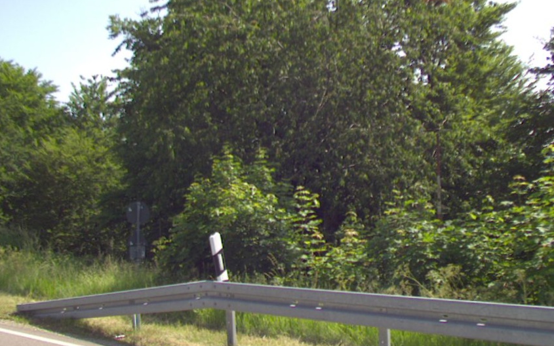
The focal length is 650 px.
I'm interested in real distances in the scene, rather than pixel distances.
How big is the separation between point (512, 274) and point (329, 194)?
11.0 metres

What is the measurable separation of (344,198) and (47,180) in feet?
108

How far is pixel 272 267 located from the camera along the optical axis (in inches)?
429

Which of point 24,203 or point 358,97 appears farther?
point 24,203

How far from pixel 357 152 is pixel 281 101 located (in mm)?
3723

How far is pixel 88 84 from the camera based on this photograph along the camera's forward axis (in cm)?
5995

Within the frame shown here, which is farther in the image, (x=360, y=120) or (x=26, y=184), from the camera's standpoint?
(x=26, y=184)

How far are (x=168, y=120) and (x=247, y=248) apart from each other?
1338 centimetres

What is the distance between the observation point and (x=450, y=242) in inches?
365

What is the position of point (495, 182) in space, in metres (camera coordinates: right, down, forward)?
(7.02, 0.31, 21.45)

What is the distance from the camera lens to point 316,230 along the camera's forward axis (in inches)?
424

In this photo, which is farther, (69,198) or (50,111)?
(50,111)

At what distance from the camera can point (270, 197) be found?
1218 cm

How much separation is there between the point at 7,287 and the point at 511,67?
29253 mm

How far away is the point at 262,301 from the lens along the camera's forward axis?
22.9ft

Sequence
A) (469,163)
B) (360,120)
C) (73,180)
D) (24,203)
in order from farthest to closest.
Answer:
(24,203), (73,180), (469,163), (360,120)

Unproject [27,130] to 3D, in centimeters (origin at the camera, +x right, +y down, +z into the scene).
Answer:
(-2101, -353, 5455)

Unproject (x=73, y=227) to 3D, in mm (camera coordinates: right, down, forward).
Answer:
(-15773, 4145, 49903)

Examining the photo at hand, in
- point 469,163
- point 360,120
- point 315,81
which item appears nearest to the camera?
point 360,120

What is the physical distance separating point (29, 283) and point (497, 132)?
15.8 metres

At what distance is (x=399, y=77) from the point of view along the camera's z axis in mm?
21053

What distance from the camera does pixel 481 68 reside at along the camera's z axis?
87.2ft

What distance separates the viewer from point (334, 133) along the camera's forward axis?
59.3 feet
